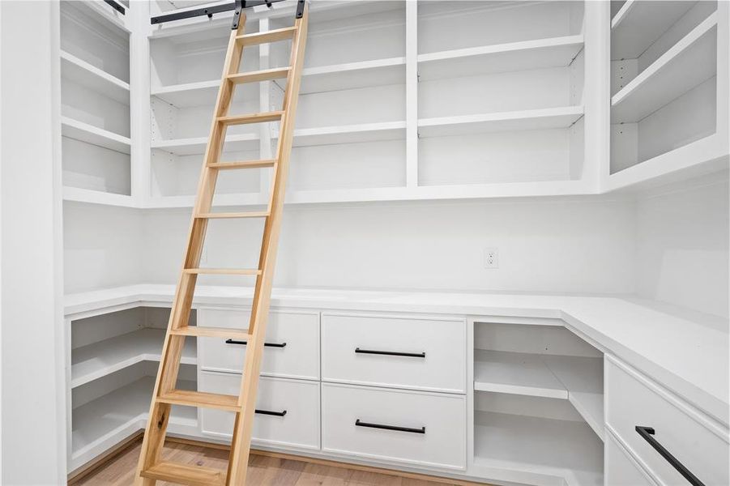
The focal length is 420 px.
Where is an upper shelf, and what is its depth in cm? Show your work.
Position in the image: (501, 57)
Opposite edges: (418, 67), (582, 48)
Size in pixels = √((582 − 418)² + (67 − 48)²) = 165 px
True size ≈ 86.0 cm
Distance = focal length × true size ÷ size in pixels = 420 × 86.0 ÷ 165 = 218.9 cm
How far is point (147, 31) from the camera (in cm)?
258.5
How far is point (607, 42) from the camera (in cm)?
193.8
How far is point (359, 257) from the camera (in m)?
2.58
